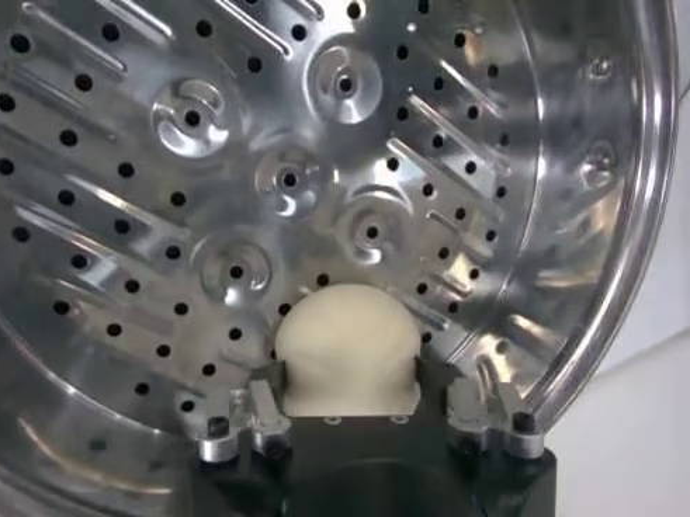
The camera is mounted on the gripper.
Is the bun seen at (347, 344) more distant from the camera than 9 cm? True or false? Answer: true
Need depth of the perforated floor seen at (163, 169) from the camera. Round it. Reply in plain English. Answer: The perforated floor seen at (163, 169) lies at roughly 20 cm from the camera.
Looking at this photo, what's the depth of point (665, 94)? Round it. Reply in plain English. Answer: The camera sees point (665, 94) at a depth of 19 cm.
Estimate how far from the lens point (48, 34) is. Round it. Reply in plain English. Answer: Seen from the camera, point (48, 34) lies at a depth of 18 cm.
